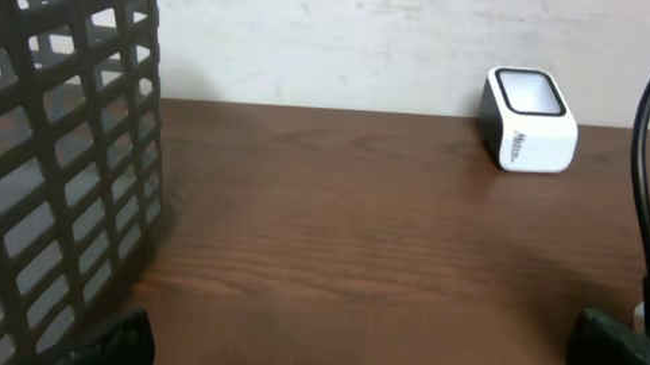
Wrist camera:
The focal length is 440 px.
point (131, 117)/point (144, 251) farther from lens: Point (144, 251)
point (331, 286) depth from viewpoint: 0.334m
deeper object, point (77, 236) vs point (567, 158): Point (567, 158)
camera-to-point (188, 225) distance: 0.389m
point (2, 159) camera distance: 0.172m
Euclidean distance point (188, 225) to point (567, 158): 0.406m
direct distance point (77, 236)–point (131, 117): 0.075m
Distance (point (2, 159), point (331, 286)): 0.223m
